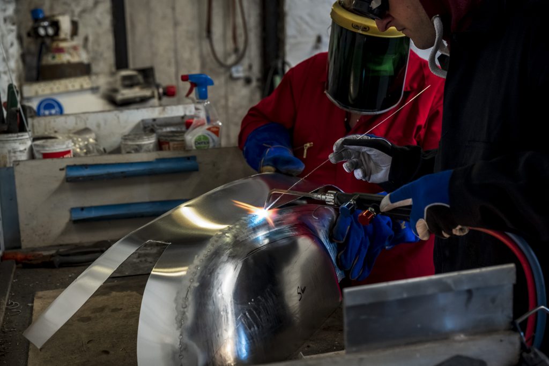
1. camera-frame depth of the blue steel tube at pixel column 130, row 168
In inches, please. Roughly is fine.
Its depth is about 120 inches.
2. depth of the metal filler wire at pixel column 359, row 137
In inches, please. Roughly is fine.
Its depth is about 94 inches.
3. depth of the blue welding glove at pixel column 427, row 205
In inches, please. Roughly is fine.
Its depth is about 74 inches.
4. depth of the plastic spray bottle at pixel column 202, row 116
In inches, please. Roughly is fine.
Its depth is about 136 inches.
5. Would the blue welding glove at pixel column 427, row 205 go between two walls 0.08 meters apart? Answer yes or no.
No
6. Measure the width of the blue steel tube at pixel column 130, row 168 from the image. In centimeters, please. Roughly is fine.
The blue steel tube at pixel column 130, row 168: about 5 centimeters.
